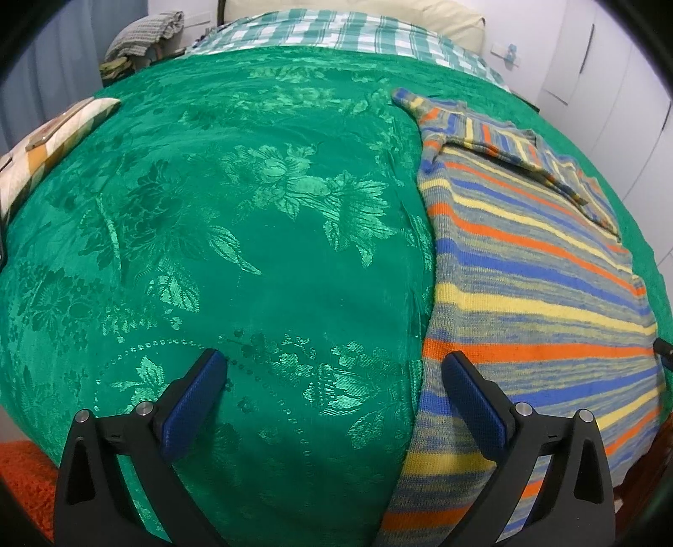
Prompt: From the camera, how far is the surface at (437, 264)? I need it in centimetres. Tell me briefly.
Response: The range from the camera to the surface at (437, 264) is 13.2 centimetres.

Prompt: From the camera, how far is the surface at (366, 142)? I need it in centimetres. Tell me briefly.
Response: The range from the camera to the surface at (366, 142) is 20.4 centimetres.

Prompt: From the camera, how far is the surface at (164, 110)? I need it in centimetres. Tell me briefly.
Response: The range from the camera to the surface at (164, 110) is 23.8 centimetres.

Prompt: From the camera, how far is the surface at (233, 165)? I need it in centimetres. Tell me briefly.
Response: The range from the camera to the surface at (233, 165) is 16.6 centimetres.

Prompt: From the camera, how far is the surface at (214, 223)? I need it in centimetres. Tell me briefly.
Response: The range from the camera to the surface at (214, 223) is 13.4 centimetres.

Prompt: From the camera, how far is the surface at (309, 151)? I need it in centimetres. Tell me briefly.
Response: The range from the camera to the surface at (309, 151) is 18.5 centimetres.

